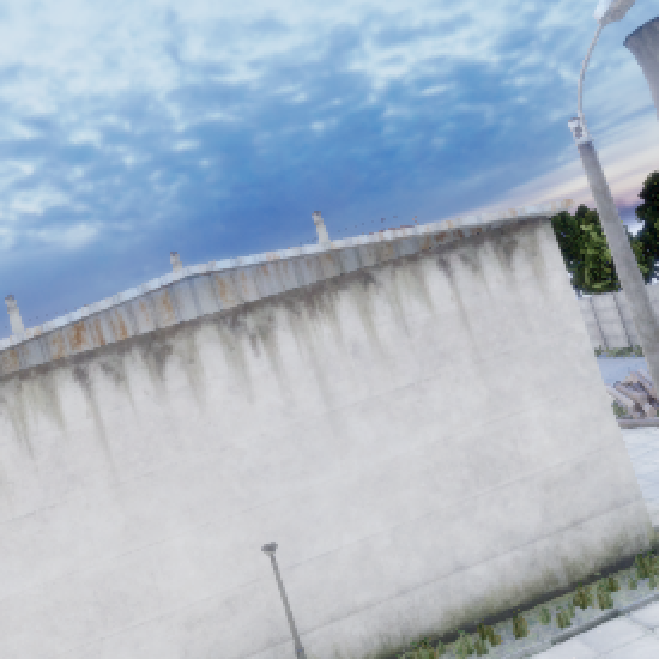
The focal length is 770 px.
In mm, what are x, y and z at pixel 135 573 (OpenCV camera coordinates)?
(-3801, 4727, 15661)

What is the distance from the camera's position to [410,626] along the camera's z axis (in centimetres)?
1654

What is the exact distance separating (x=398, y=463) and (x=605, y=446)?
15.7ft

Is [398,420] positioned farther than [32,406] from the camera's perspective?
Yes

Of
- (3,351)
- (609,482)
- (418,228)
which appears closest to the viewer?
(3,351)

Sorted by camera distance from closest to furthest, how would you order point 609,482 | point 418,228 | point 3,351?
1. point 3,351
2. point 418,228
3. point 609,482

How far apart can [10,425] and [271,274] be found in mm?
5937

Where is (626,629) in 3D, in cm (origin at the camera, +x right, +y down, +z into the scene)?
(555, 553, 1486)

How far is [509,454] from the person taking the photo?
56.0 ft

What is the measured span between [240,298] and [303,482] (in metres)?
4.04

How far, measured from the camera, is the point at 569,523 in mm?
17218

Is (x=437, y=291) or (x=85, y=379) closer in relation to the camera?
(x=85, y=379)

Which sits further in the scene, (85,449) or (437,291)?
(437,291)

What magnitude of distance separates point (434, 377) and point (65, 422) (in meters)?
7.67

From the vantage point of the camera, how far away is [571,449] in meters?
17.3

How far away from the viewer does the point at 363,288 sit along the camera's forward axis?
1667cm

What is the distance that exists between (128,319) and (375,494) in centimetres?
630

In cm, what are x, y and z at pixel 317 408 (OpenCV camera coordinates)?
(-25, 161, 1639)

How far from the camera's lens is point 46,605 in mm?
15376

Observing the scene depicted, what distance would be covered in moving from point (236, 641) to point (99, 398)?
217 inches

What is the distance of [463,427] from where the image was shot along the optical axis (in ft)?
55.5

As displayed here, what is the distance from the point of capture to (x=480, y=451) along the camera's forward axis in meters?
16.9

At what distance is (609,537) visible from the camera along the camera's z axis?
57.0 feet
